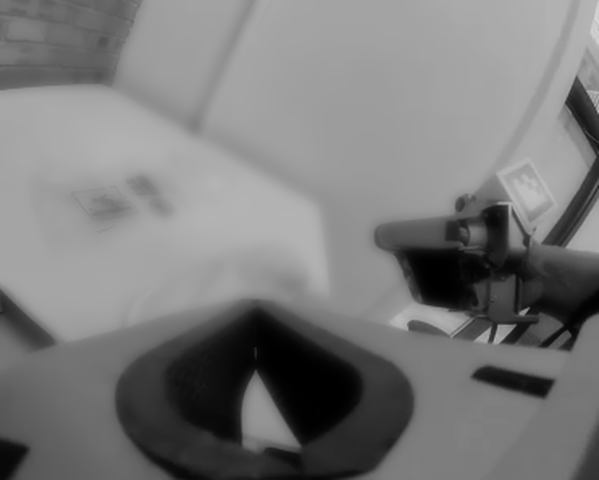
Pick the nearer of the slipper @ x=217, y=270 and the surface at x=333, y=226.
the slipper @ x=217, y=270
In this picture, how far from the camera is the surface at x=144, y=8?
449 mm
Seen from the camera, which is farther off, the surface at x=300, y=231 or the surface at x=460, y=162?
the surface at x=460, y=162
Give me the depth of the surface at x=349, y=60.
563 mm
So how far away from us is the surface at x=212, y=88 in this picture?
597 mm
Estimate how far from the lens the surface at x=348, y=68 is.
575 mm
